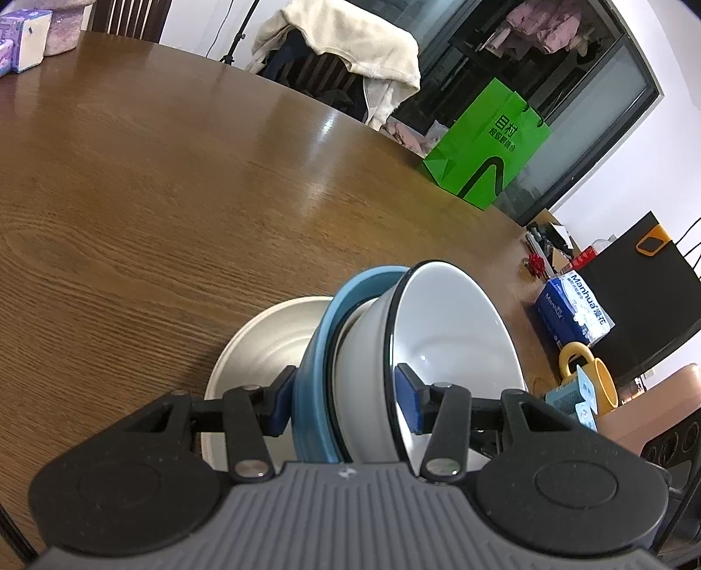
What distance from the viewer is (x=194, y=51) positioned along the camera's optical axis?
47.22 inches

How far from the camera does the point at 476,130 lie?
1.915 feet

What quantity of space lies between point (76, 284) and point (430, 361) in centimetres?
24.7

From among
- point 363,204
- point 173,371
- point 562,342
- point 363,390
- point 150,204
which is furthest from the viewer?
point 562,342

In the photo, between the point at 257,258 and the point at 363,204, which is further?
the point at 363,204

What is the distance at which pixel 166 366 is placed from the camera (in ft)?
0.609

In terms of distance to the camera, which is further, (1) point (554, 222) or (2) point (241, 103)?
(1) point (554, 222)

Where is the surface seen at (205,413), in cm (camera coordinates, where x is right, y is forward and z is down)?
(-4.4, 8.9, 3.7)

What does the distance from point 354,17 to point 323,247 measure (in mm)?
1208

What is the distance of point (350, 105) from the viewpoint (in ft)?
4.134

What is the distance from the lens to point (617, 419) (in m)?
0.324

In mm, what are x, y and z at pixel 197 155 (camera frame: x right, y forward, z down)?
(-170, 317, -155)

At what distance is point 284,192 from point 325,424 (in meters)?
0.310

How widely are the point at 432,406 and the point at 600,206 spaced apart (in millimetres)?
3142

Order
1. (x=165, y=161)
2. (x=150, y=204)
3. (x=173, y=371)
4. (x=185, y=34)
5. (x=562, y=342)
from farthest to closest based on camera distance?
1. (x=185, y=34)
2. (x=562, y=342)
3. (x=165, y=161)
4. (x=150, y=204)
5. (x=173, y=371)

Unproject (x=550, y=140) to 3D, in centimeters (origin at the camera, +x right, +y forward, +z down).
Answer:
(159.9, 203.0, -121.2)

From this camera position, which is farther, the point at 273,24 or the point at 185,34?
the point at 185,34

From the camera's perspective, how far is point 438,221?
1.786 feet

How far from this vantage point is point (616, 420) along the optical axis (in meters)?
0.323

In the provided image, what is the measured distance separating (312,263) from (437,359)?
0.168 m

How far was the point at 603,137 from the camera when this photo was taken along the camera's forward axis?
189.6 centimetres

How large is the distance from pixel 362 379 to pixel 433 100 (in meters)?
4.125

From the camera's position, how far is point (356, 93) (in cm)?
122.5
